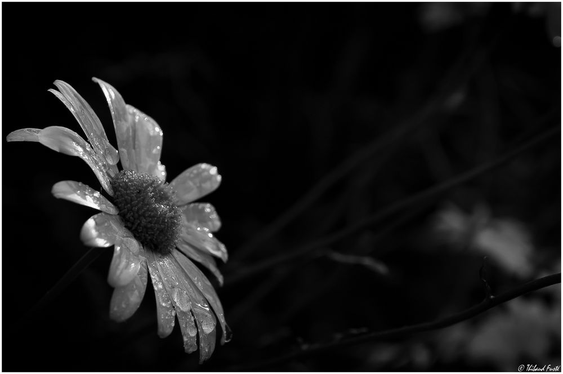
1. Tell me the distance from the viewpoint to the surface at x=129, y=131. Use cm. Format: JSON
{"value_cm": 14.0}
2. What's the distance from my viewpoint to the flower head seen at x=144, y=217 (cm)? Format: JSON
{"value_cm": 13.2}
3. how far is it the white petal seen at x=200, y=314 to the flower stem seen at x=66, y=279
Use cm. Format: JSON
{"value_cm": 2.0}
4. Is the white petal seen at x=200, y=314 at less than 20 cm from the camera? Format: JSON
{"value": true}
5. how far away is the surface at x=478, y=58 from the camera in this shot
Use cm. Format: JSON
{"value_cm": 19.9}
